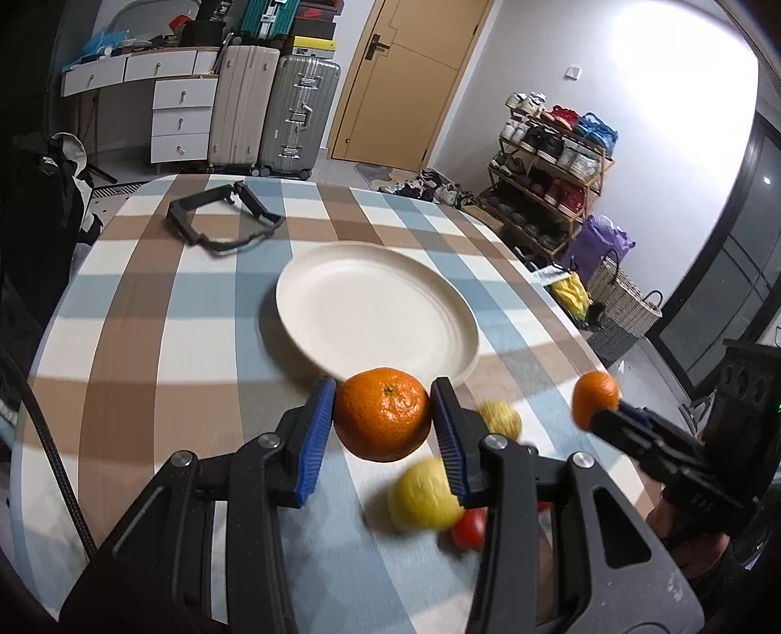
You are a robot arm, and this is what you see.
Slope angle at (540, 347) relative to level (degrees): 0
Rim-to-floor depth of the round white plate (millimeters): 22
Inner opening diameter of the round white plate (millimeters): 180
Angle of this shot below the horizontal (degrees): 40
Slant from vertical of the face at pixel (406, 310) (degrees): 87
